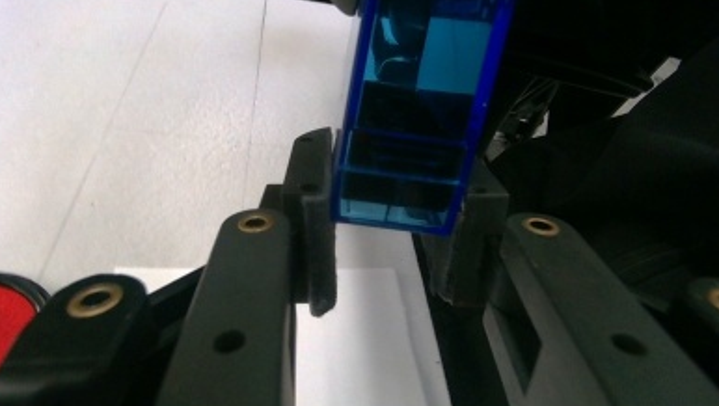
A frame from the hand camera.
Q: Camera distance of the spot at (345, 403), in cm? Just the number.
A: 18.7
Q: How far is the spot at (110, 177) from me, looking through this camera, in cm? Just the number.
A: 23.6
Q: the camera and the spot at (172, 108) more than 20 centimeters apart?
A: yes
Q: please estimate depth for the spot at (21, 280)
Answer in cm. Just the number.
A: 17.4
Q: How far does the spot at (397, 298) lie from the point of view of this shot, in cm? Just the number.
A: 23.1
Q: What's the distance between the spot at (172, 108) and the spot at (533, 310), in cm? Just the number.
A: 28.7
